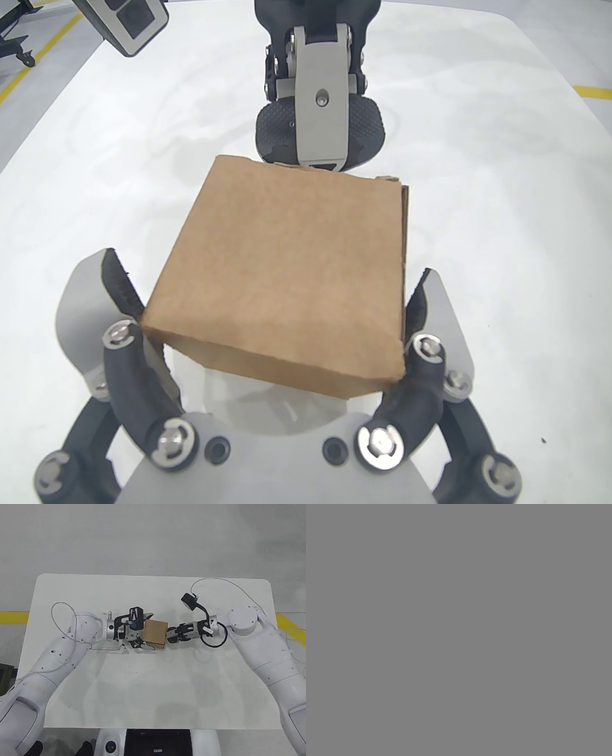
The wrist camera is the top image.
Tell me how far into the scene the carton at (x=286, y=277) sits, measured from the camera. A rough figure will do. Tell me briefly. It's roughly 89 mm from the lens.
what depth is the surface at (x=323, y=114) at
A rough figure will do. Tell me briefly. That's 108 mm.
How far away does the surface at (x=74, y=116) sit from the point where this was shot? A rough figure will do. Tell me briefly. I'd say 257 mm.
